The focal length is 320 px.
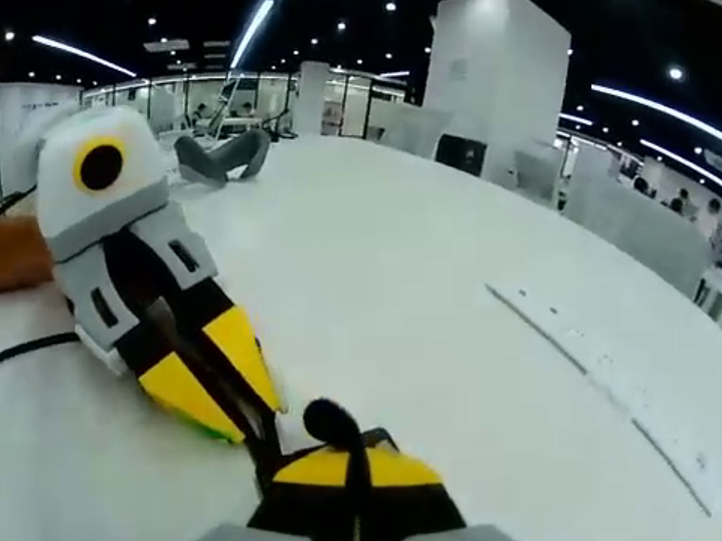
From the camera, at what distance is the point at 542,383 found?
6.94 inches

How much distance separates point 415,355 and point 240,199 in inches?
13.94

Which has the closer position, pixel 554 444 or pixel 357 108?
pixel 554 444

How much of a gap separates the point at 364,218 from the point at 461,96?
271.2 centimetres

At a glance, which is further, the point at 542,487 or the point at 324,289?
the point at 324,289

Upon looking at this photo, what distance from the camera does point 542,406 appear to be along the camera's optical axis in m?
0.158

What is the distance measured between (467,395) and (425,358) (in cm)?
3.6

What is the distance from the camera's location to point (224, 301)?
13.9 cm

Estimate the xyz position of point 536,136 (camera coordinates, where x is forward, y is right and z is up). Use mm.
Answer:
(2487, 1659, 1306)

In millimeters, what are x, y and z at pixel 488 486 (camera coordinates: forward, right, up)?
(111, 59, -97)

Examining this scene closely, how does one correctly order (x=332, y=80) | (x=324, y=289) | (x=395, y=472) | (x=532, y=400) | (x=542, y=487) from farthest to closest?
(x=332, y=80), (x=324, y=289), (x=532, y=400), (x=542, y=487), (x=395, y=472)

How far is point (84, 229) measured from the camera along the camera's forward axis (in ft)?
0.363

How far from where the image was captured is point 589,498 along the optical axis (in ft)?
0.323

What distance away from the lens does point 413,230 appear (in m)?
0.398

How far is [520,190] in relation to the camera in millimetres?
2217

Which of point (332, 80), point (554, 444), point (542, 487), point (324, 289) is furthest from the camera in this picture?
point (332, 80)

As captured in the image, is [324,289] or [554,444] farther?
[324,289]

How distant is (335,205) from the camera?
446 millimetres

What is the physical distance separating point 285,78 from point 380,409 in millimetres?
7340

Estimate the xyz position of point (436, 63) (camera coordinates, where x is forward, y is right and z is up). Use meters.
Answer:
(2.618, 0.750, 2.077)

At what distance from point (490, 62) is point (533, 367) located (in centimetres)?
282.8

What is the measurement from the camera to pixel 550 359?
0.200 metres

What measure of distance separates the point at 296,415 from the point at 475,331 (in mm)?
144
